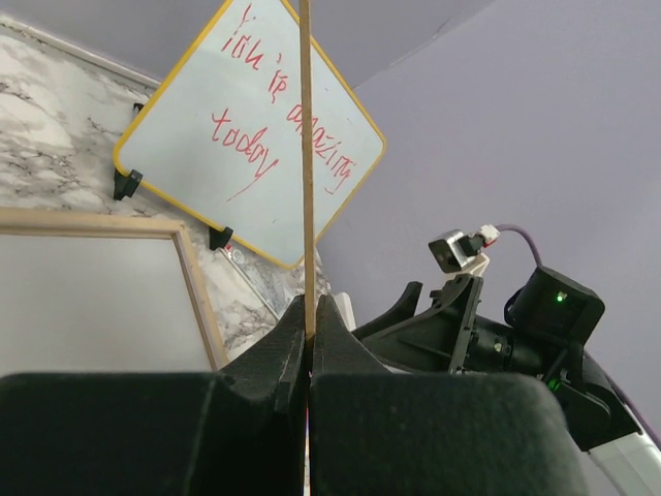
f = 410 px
(1) Please tell me the depth of pixel column 119, row 157 as seen from the camera.
Options: 653 millimetres | 450 millimetres
Solution: 450 millimetres
(2) Camera-to-pixel column 583, row 154 range?
Options: 1981 millimetres | 1171 millimetres | 409 millimetres | 692 millimetres
Solution: 692 millimetres
(3) Which has the larger distance to the camera, pixel column 30, row 306 or pixel column 174, row 358?
Options: pixel column 174, row 358 | pixel column 30, row 306
Solution: pixel column 174, row 358
(4) Give me the depth of pixel column 263, row 187.
Options: 920 millimetres | 587 millimetres | 374 millimetres | 239 millimetres
Solution: 587 millimetres
(5) I need the actual distance from pixel column 263, row 187 to pixel column 119, row 157, not the on-screen one.
Options: 283 millimetres | 135 millimetres | 195 millimetres
Solution: 195 millimetres
(6) Let me check the distance from pixel column 174, row 358 to pixel column 523, row 94.
Options: 1526 millimetres | 3239 millimetres | 719 millimetres
Solution: 719 millimetres
(7) Is pixel column 206, row 355 at less than 300 millimetres from the camera?
Options: Yes | No
Solution: No
